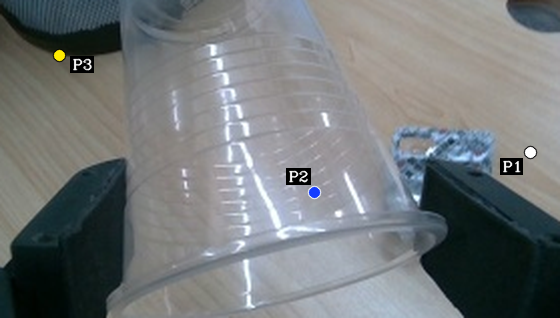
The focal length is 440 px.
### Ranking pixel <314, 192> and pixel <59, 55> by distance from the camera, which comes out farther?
Pixel <59, 55>.

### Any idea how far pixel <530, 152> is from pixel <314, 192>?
10.2 inches.

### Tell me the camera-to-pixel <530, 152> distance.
11.3 inches.

